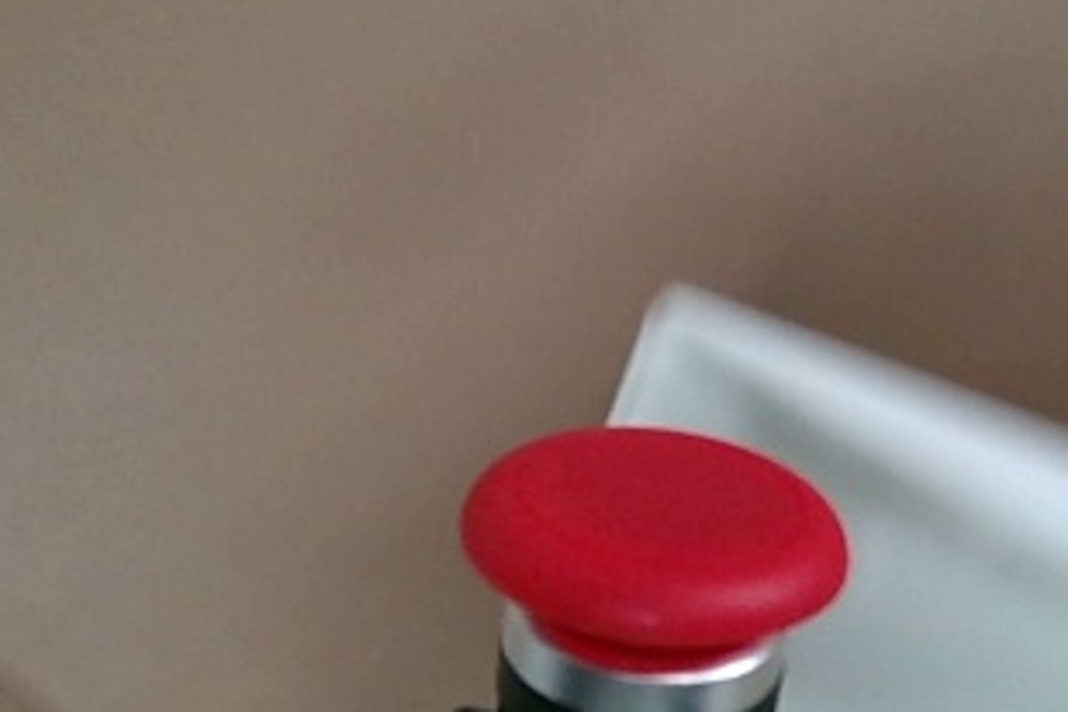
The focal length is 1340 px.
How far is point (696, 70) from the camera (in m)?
0.387
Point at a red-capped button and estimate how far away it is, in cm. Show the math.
Location: (654, 547)
Opposite edges: (468, 549), (845, 549)
Size in the image = 845 - 468 = 377 px
Physical size ≈ 3.7 cm
Depth = focal length · physical size / size in the image = 1340 · 3.7 / 377 = 13.2 cm
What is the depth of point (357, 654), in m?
0.454
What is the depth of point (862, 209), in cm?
39.7
